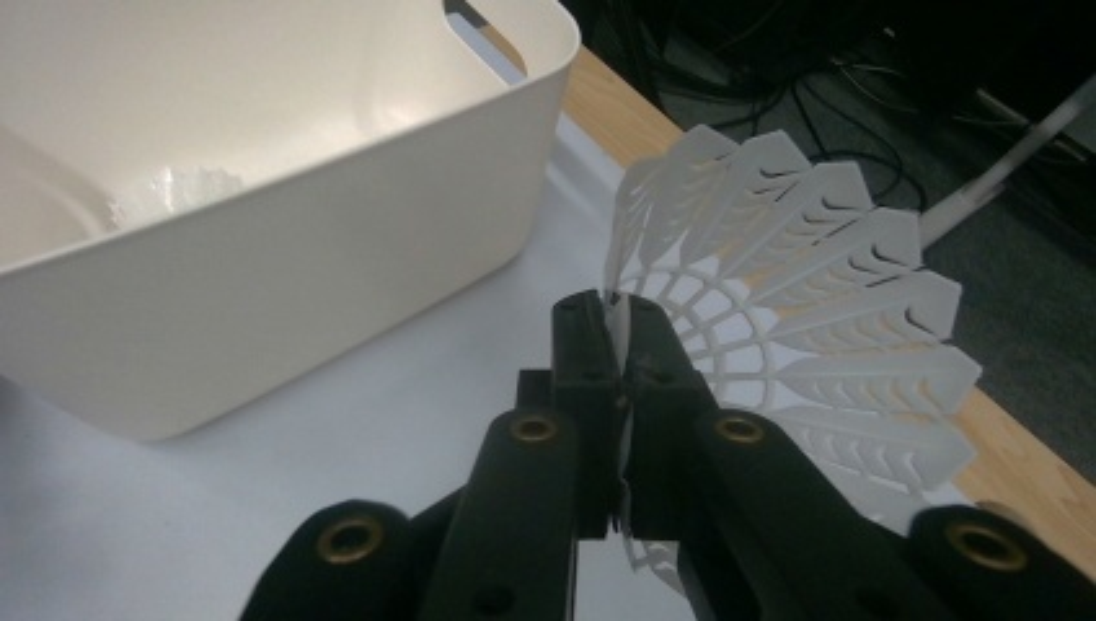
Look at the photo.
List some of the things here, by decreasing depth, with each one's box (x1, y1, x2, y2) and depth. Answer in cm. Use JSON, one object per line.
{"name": "black cable", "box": [651, 54, 773, 101], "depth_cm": 149.6}
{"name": "white plastic bin", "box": [0, 0, 579, 440], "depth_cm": 20.5}

